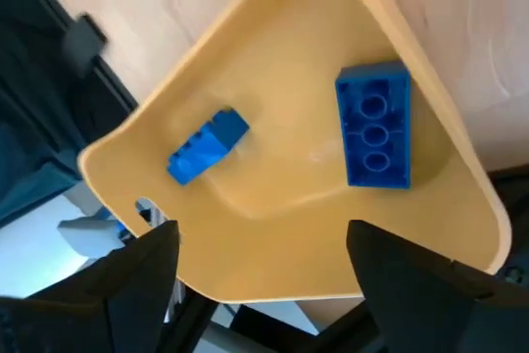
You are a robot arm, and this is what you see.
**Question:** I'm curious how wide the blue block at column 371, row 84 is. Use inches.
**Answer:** 1.2 in.

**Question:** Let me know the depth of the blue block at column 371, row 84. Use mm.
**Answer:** 145 mm.

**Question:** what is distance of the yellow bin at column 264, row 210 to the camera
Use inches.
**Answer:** 10.1 in.

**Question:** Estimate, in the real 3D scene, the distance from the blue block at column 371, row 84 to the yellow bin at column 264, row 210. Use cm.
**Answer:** 13.7 cm.

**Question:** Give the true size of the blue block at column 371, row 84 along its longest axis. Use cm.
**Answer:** 6.2 cm.

